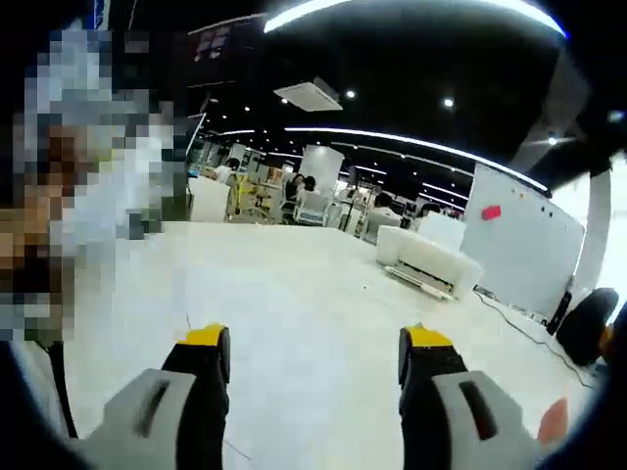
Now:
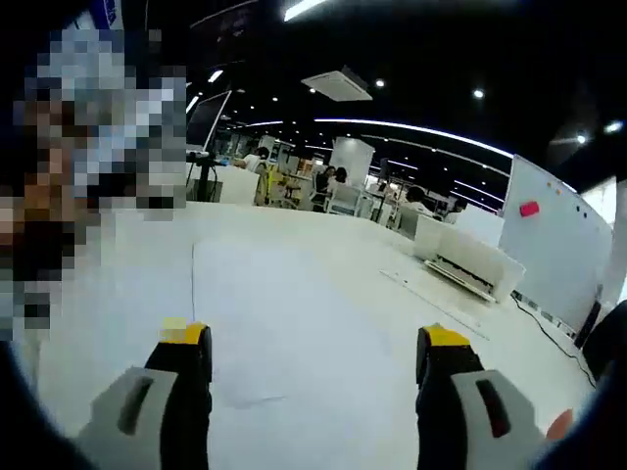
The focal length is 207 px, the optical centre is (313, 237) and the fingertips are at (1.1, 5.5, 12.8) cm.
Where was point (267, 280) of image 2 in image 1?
[248, 294]
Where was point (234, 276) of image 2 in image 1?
[220, 292]
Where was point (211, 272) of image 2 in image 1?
[201, 289]
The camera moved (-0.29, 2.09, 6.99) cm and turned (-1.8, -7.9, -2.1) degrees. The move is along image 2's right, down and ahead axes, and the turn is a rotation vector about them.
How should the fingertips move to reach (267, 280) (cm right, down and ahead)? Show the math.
Same point in image 1: (248, 294)
Lens distortion: too large to triangulate
Depth by eye: about 28.7 cm
Right of the camera: about -6.6 cm
Down from the camera: about 6.2 cm
Offset = (right, down, depth) - fingertips = (-6.6, 6.2, 28.7) - (1.1, 5.5, 12.8) = (-7.7, 0.7, 15.9) cm
Would closing now pinch that exact spot? no
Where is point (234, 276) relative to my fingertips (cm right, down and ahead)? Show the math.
Same point in image 1: (220, 292)
Lens distortion: too large to triangulate
Depth by eye: about 26.8 cm
Right of the camera: about -11.0 cm
Down from the camera: about 5.4 cm
Offset = (right, down, depth) - fingertips = (-11.0, 5.4, 26.8) - (1.1, 5.5, 12.8) = (-12.1, -0.1, 14.0) cm
Would closing now pinch that exact spot? no
